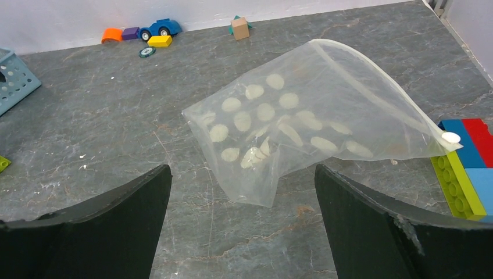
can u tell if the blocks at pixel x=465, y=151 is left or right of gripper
Right

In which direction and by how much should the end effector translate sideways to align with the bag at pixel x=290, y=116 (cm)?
Right 6.8 centimeters

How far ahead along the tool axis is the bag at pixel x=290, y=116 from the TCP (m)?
Approx. 0.176 meters

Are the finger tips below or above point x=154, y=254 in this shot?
Above

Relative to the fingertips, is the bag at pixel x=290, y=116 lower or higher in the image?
Higher

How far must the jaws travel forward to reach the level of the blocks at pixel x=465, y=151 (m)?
Approx. 0.071 meters

